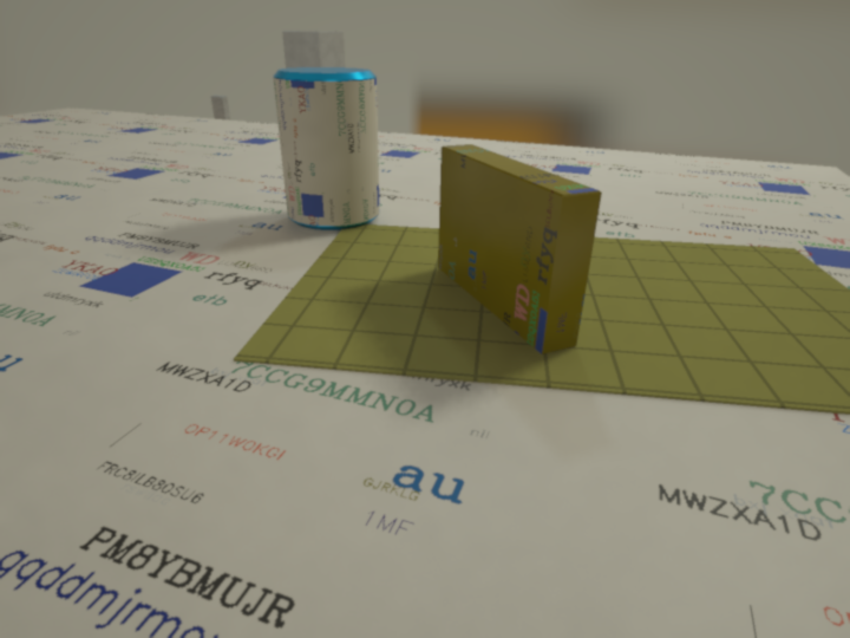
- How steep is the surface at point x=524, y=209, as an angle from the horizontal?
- About 90°.
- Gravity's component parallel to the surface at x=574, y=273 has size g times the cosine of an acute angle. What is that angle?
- About 0°.
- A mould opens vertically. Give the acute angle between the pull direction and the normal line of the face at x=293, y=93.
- About 90°.
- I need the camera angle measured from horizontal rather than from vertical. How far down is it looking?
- About 28°.
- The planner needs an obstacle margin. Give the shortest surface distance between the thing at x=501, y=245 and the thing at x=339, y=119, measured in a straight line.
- About 9.8 cm.
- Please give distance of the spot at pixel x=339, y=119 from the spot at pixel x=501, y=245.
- About 17.4 cm.
